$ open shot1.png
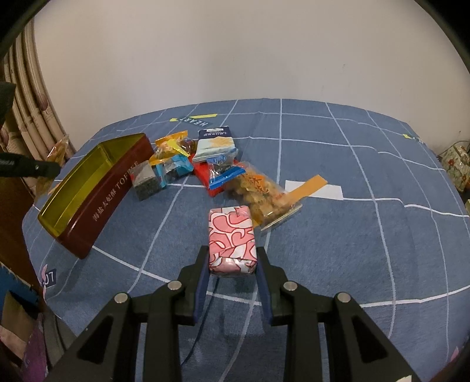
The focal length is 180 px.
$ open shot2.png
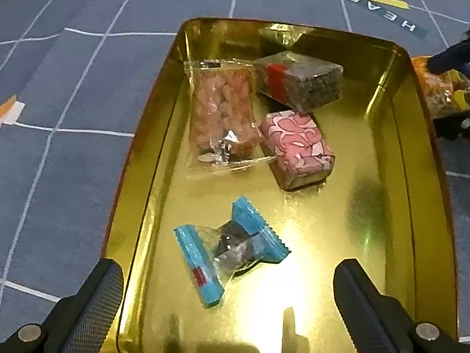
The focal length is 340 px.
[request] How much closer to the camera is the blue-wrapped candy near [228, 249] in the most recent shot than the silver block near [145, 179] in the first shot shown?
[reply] 5 centimetres
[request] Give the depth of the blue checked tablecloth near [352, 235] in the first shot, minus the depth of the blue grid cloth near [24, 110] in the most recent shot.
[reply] -10 centimetres
